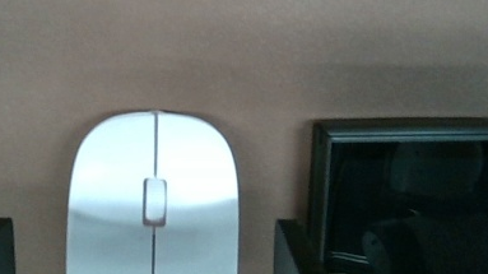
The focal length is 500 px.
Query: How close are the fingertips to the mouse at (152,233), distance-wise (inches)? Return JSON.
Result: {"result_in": 0.5}
